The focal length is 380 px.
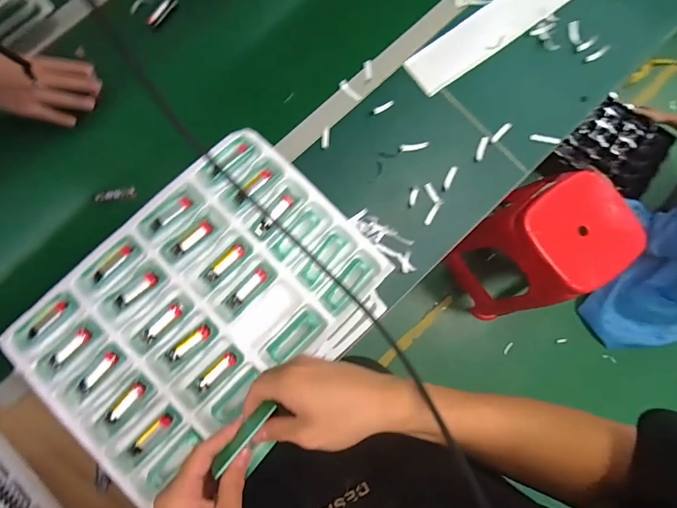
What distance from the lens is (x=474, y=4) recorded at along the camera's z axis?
723 millimetres

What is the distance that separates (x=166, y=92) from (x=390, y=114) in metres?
0.464

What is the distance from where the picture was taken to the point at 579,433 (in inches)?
12.23

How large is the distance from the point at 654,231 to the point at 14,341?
158.7 centimetres

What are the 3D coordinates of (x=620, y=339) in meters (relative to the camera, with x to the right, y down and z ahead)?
(0.989, 0.307, 1.451)

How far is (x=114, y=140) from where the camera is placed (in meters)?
0.762

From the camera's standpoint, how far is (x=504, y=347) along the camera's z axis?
143.4 cm

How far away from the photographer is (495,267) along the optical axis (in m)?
1.418

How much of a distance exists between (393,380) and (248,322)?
268 mm

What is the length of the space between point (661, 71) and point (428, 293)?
1.286 meters

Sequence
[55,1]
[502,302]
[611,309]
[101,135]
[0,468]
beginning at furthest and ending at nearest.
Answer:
[611,309] → [502,302] → [101,135] → [55,1] → [0,468]

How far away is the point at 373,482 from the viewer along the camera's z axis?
30.6 cm

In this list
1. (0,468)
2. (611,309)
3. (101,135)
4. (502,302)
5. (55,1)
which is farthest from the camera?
(611,309)

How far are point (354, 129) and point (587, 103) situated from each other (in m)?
0.432

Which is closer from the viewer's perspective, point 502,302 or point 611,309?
point 502,302

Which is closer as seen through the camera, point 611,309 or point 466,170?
point 466,170

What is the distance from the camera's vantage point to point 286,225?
54.2cm

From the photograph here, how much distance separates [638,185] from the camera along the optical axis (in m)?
1.453

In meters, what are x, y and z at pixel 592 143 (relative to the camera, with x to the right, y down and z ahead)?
(0.873, -0.382, 1.427)

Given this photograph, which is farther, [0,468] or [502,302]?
[502,302]

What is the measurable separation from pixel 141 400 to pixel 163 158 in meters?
0.541

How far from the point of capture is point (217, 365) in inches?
19.68

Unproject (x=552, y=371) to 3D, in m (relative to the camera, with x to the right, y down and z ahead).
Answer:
(0.765, 0.430, 1.455)
